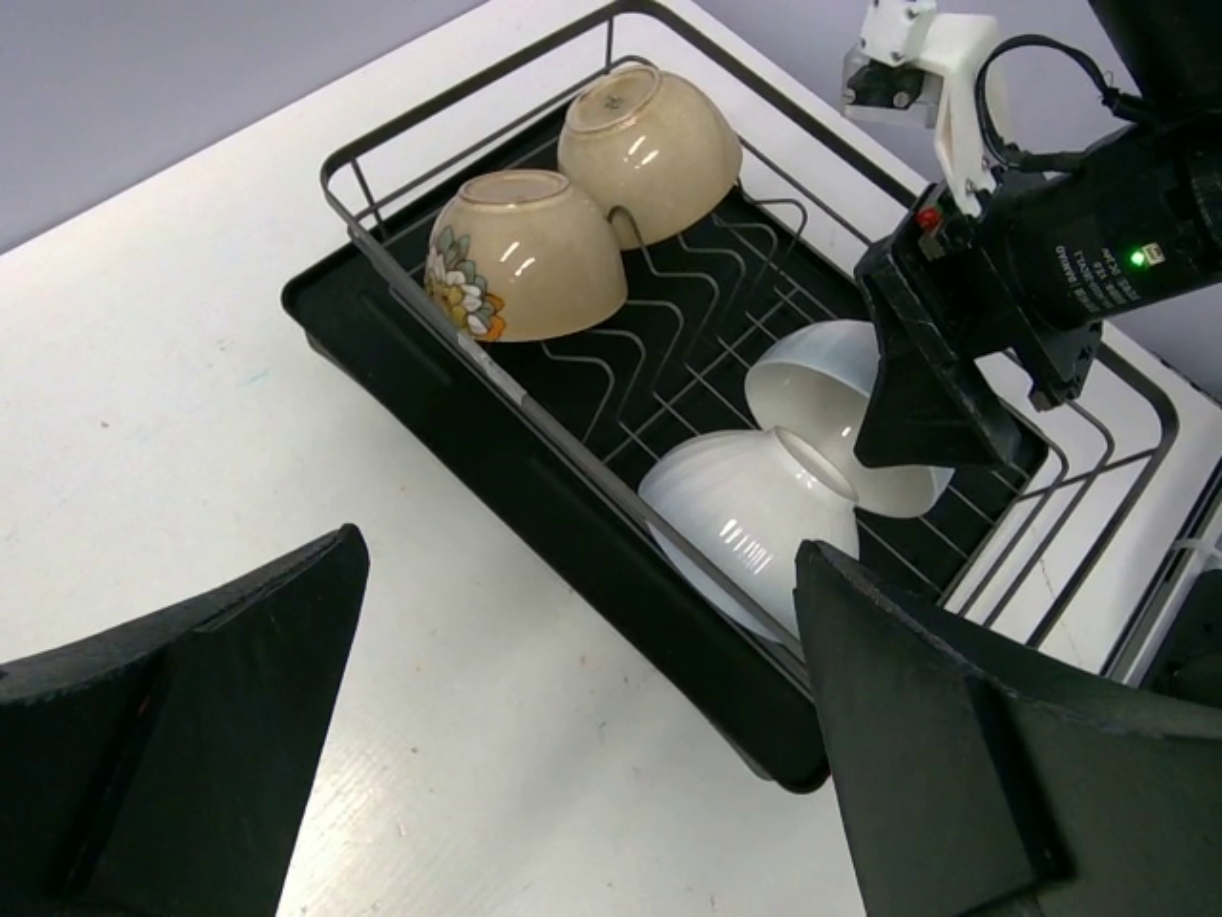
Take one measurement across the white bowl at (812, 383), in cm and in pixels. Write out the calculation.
True size ≈ 10.0 cm
Opposite edges: (792, 334), (893, 516)
Apparent size = √((893 - 792)² + (516 - 334)²) = 208 px
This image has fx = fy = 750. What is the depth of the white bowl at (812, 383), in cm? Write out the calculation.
Distance = focal length · true size / apparent size = 750 · 10.0 / 208 = 36.1 cm
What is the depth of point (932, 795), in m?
0.085
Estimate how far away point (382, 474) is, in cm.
45.9
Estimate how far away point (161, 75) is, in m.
0.477
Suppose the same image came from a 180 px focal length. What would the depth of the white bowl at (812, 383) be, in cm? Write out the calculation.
Distance = focal length · true size / apparent size = 180 · 10.0 / 208 = 8.7 cm
